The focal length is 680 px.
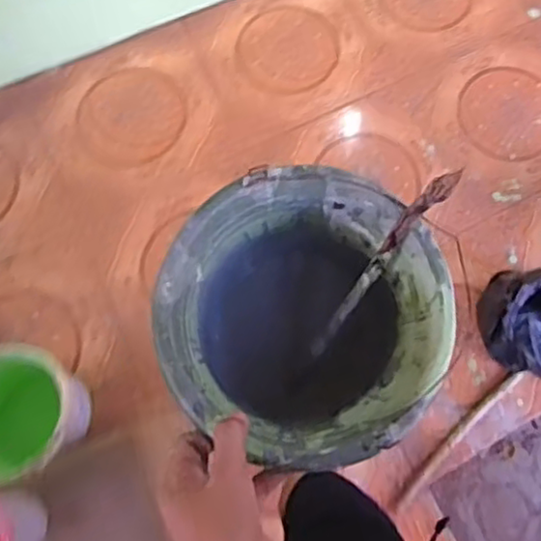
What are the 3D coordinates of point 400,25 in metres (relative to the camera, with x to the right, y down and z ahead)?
(0.320, -0.605, 1.585)

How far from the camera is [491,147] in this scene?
1.49 metres

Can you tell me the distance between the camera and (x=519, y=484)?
4.475 feet

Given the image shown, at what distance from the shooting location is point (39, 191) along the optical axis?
1544 millimetres

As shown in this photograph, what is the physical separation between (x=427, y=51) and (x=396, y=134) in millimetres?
237

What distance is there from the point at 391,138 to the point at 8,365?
2.899 ft

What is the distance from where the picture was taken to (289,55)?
1.59m

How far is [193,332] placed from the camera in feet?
2.08

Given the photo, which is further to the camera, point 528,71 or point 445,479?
point 528,71

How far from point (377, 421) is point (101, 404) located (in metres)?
0.96

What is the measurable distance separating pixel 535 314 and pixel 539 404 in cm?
20.6

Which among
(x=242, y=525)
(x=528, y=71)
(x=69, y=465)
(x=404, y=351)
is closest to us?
(x=242, y=525)

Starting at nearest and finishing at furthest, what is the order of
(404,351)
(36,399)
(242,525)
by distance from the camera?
(242,525)
(404,351)
(36,399)

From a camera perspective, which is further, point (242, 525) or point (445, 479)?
point (445, 479)

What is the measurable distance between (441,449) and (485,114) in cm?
74.2

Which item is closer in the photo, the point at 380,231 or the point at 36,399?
the point at 380,231

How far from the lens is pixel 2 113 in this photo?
1643 mm

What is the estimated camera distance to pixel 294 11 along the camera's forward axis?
161.8cm

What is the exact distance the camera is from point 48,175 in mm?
1554

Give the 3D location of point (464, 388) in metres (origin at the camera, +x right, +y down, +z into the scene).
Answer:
(0.395, 0.236, 1.388)

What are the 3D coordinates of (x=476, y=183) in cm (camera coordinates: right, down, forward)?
(46.7, -19.5, 147.7)

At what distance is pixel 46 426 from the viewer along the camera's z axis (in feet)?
4.13

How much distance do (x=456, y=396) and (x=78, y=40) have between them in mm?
1253
